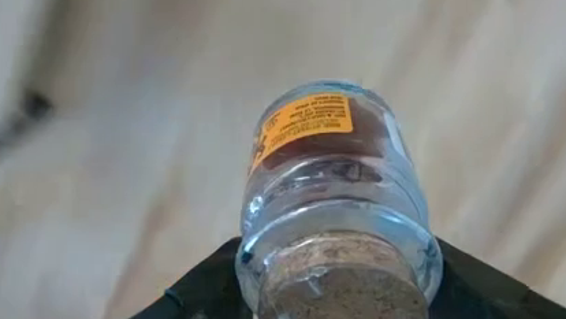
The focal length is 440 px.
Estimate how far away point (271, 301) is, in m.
0.074
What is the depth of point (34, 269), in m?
0.267
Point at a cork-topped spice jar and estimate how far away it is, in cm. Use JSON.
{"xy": [338, 259], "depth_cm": 7.0}
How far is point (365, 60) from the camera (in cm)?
23.8
